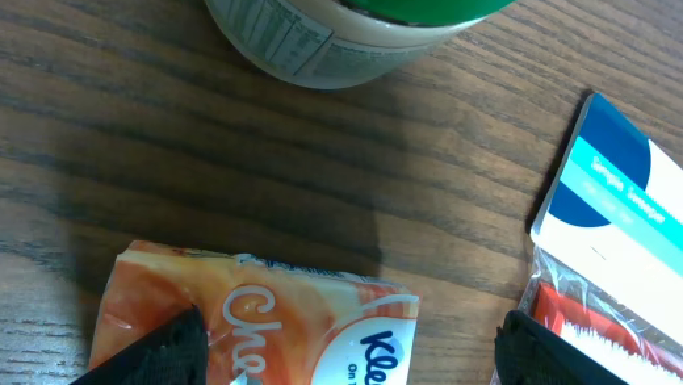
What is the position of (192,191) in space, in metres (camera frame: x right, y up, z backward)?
(-0.041, 0.000, -0.119)

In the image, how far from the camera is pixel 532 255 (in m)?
0.158

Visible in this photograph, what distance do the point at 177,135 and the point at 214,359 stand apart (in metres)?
0.059

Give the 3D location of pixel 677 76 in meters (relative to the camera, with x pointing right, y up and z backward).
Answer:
(0.152, 0.052, -0.186)

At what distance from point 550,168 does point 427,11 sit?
11.7cm

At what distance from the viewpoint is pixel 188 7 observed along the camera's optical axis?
11.8 cm

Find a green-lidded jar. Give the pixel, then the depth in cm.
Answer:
(323,12), 7.3 cm

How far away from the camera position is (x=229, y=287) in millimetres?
97

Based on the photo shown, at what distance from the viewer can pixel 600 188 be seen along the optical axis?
0.164m

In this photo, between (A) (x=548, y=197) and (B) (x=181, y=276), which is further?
(A) (x=548, y=197)

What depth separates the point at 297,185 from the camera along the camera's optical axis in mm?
129

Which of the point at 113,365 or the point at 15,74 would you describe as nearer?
the point at 113,365

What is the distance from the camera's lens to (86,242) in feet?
0.362

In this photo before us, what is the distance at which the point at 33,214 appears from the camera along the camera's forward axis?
10.7cm

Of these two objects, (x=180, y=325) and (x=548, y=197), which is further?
(x=548, y=197)

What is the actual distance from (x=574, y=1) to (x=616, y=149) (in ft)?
0.201

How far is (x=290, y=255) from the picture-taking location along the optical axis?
12.8 cm

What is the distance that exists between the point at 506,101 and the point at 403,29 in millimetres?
95

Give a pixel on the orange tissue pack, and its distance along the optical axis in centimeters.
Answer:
(304,340), 9.9 centimeters
